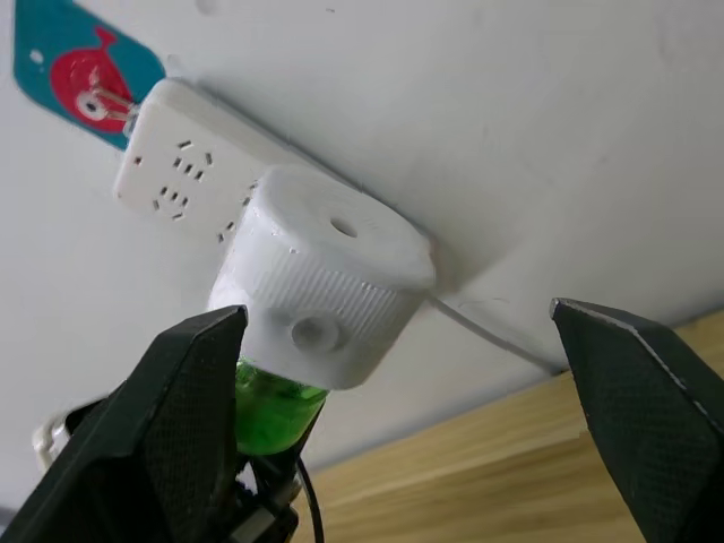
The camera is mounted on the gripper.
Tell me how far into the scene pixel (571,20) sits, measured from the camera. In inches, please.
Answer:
7
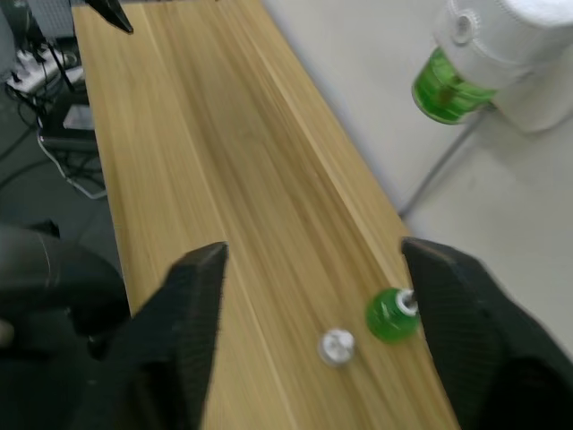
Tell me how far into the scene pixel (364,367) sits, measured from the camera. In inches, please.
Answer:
12
